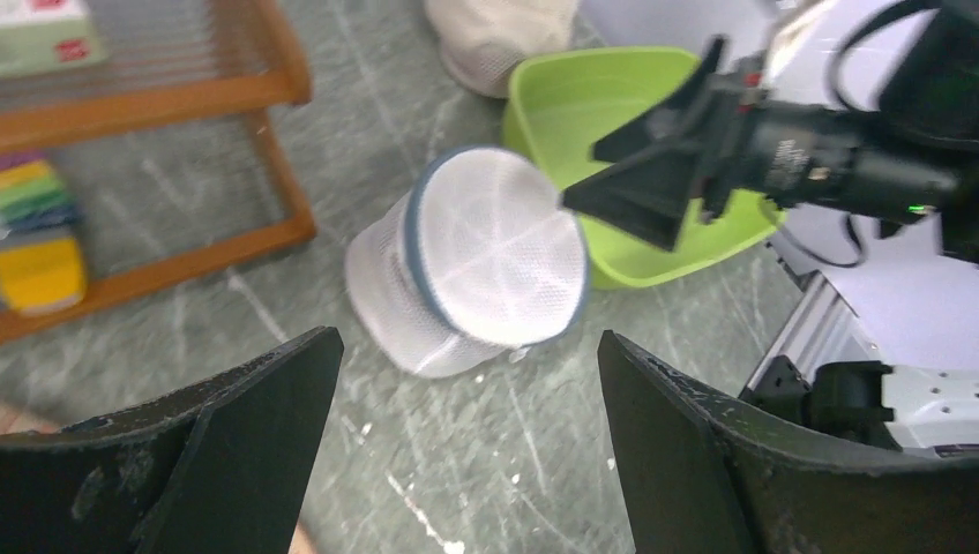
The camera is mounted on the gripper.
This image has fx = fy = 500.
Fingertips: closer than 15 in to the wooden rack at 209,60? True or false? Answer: True.
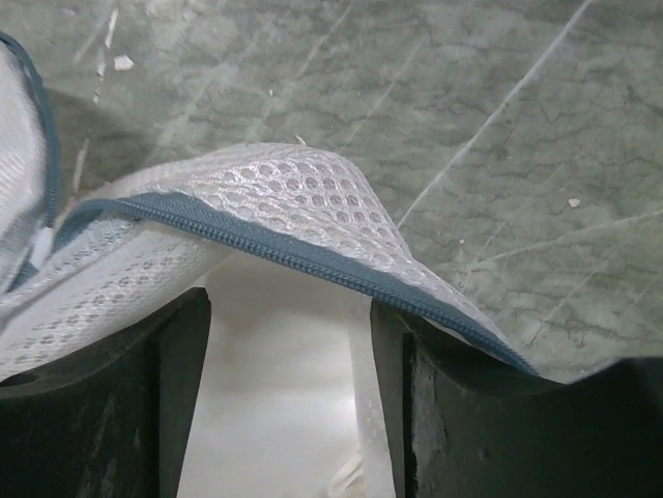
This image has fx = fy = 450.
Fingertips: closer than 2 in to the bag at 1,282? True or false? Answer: False.
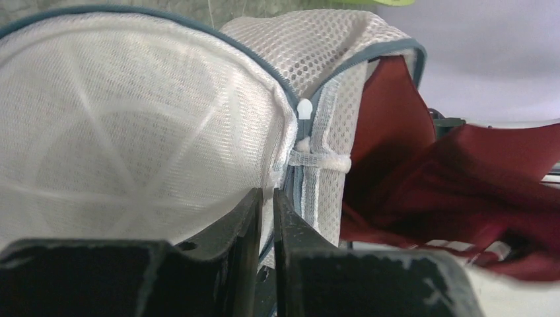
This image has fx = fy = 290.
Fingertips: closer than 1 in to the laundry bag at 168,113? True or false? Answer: False.
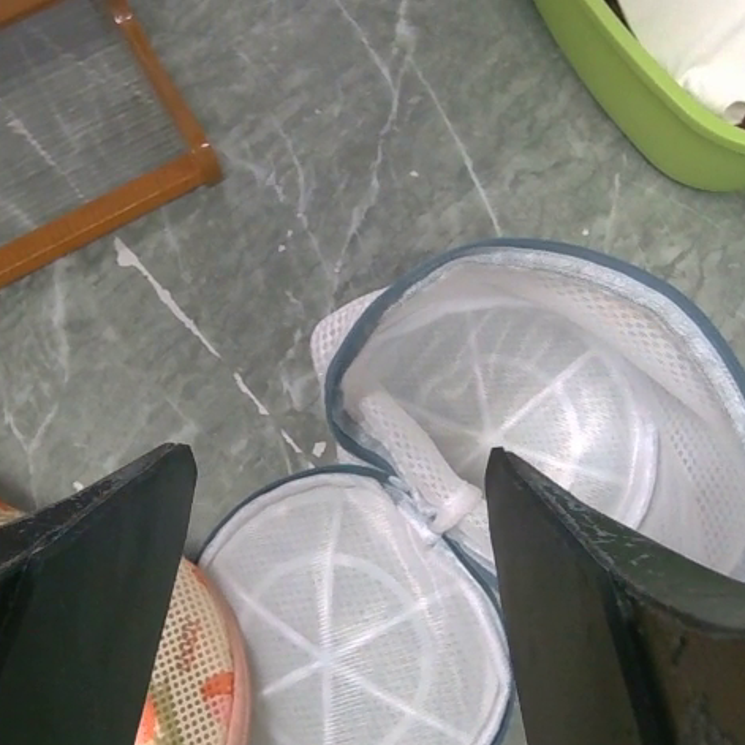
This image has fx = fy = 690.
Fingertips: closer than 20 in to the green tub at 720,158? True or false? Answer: True.
